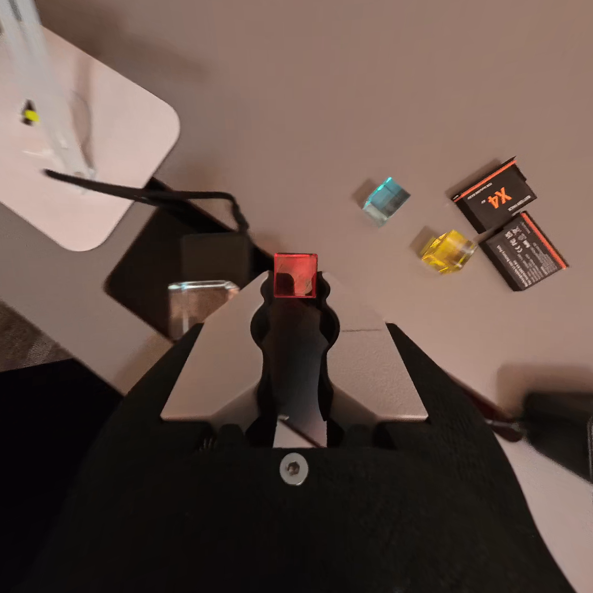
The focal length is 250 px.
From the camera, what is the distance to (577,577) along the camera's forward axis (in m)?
0.19

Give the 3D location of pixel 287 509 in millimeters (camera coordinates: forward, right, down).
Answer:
(45, -2, 38)

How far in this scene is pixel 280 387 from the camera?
0.21 metres

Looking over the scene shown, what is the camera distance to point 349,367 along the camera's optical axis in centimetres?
7.7

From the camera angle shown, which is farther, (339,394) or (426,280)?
(426,280)

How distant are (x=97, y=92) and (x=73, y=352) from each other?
0.25m

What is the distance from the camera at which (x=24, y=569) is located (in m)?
0.19

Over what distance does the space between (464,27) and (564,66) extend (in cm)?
9.6

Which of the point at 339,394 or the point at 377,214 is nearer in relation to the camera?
the point at 339,394

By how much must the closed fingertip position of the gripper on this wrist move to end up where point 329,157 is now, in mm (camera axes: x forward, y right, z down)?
(78, 31, -116)

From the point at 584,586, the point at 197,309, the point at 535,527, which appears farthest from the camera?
the point at 584,586

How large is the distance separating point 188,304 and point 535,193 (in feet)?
0.98

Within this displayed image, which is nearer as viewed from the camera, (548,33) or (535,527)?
(535,527)

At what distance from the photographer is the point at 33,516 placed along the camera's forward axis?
0.21 m

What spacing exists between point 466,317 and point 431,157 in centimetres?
14.6

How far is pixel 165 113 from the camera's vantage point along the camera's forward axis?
0.24m

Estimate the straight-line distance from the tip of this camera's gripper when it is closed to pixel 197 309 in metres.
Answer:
0.07

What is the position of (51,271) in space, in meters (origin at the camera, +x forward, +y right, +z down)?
(0.236, -0.233, -0.024)

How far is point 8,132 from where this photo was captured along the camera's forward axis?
0.798ft

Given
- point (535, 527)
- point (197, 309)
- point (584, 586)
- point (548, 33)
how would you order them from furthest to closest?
point (548, 33) → point (584, 586) → point (197, 309) → point (535, 527)

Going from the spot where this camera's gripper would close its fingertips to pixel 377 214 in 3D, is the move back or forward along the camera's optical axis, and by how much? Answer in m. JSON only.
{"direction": "forward", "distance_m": 0.059}

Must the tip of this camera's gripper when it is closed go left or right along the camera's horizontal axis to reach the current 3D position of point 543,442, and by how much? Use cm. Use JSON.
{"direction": "right", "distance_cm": 18.4}

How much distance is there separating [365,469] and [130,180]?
0.29 meters

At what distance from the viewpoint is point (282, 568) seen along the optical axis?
39mm

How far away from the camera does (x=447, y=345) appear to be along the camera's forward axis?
21.2cm

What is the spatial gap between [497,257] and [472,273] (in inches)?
0.83

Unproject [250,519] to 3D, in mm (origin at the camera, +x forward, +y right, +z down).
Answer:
(44, -8, 39)
